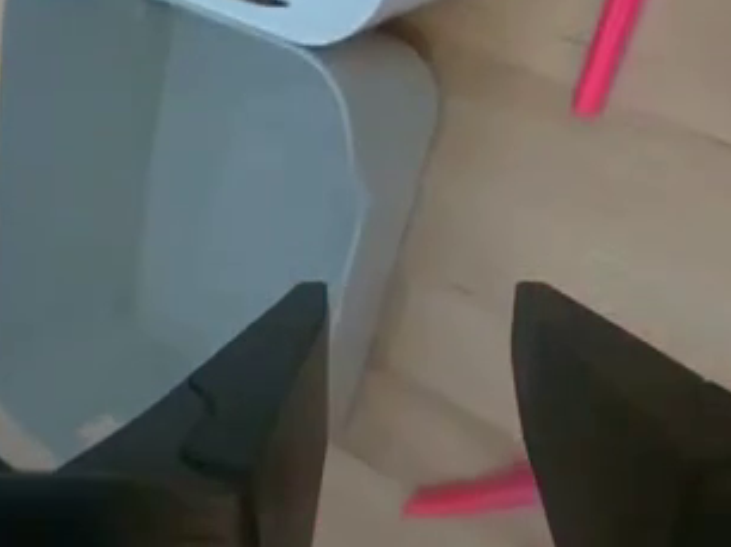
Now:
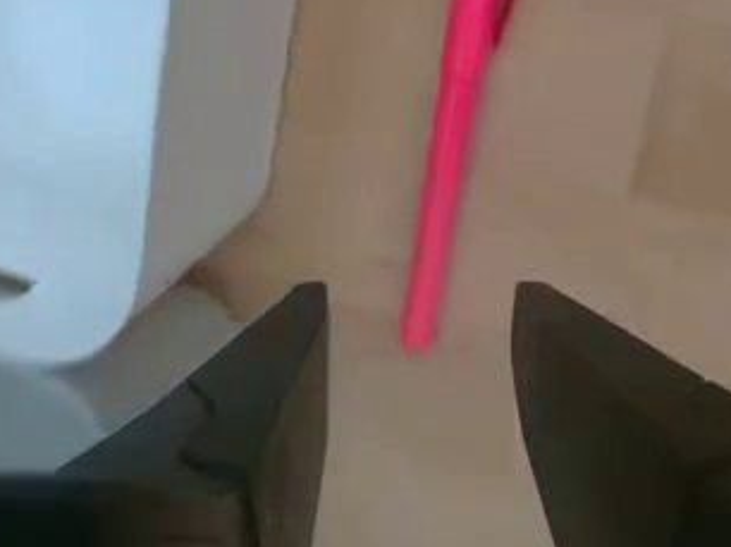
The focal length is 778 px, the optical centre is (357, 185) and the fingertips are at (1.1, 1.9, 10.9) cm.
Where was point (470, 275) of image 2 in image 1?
[643, 56]
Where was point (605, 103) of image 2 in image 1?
out of view
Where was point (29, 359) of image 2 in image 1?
[286, 39]
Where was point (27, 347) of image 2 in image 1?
[284, 33]
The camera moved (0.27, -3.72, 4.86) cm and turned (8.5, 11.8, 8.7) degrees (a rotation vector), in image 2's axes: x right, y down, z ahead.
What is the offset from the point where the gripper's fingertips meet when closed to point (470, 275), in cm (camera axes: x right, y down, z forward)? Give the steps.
In image 1: (643, 56)
Lens distortion: small
Without the rotation = (643, 56) rotated by (-8.5, -11.8, -8.7) degrees = (456, 149)
Shift in y = 149 − 275 = -126 px
Pixels from centre = 149 − 185 = -36 px
Depth = (focal length × move down − pixels from centre × move ahead) ÷ shift = (778 × (-3.72) − (-36) × 4.86) ÷ (-126) = (-2894.16 − (-174.96)) ÷ (-126) = -2719.2 ÷ (-126) = 21.6 cm
Right of the camera = (x − centre x) × depth ÷ focal length = (470 − 357) × 21.6 ÷ 778 = 3.1 cm
Down from the camera = (y − centre y) × depth ÷ focal length = (275 − 185) × 21.6 ÷ 778 = 2.5 cm
Offset = (right, down, depth) − fingertips = (3.1, 2.5, 21.6) − (1.1, 1.9, 10.9) = (2.0, 0.6, 10.7) cm
Is that point where the fingertips would close? no
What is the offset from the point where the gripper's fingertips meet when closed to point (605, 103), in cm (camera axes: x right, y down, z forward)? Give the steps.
In image 1: out of view, so can't triangulate
Depth by eye ≈ 19.6 cm
Right of the camera = (x − centre x) × depth ÷ focal length = (605 − 357) × 19.6 ÷ 778 = 6.2 cm
Down from the camera = (y − centre y) × depth ÷ focal length = (103 − 185) × 19.6 ÷ 778 = -2.1 cm
Offset = (right, down, depth) − fingertips = (6.2, -2.1, 19.6) − (1.1, 1.9, 10.9) = (5.1, -4.0, 8.7) cm
Is that point where the fingertips would close? no
